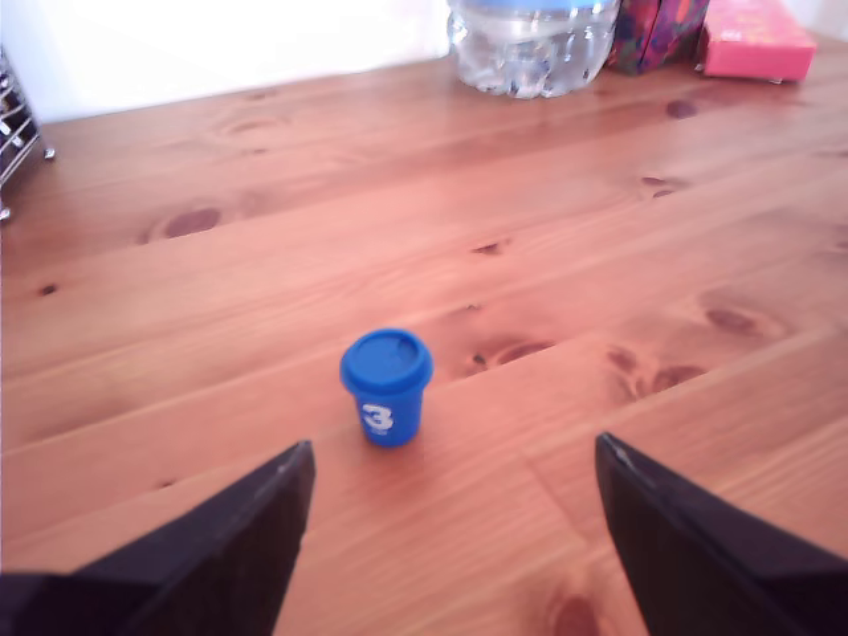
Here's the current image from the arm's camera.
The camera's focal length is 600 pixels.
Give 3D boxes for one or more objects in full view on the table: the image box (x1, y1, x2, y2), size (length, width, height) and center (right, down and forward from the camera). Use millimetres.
blue plastic cup: [341, 329, 433, 447]; [33, 32, 43]; [-15, 32, 246] mm

